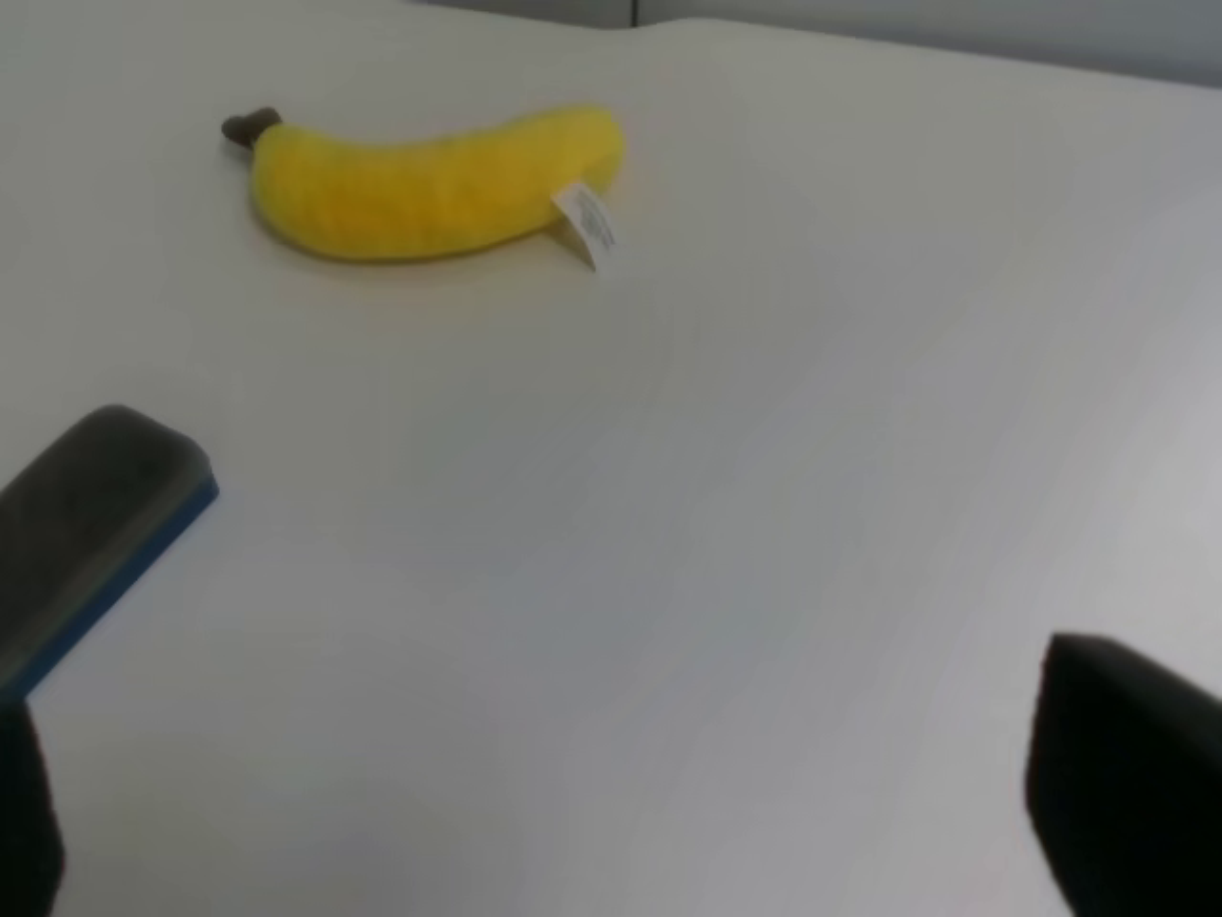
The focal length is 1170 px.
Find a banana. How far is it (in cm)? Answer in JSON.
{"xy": [428, 184], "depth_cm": 46.9}
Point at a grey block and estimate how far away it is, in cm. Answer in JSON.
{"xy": [86, 535], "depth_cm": 39.5}
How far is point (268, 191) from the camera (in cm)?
48.2
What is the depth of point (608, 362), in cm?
46.7
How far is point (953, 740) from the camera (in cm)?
37.6
